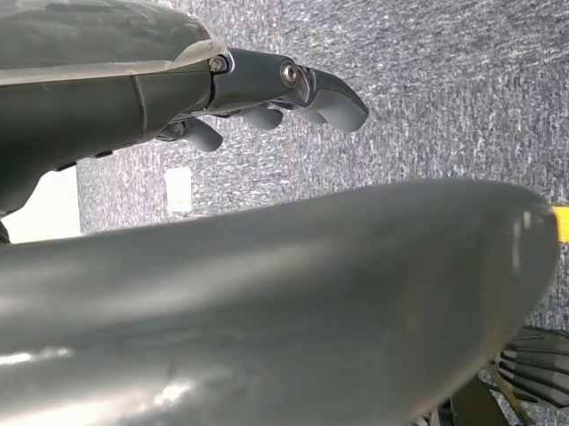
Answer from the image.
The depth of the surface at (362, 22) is 0.560 m.
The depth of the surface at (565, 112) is 0.429 m.
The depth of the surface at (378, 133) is 0.560 m.
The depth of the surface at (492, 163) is 0.477 m.
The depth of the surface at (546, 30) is 0.432 m.
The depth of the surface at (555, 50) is 0.429 m.
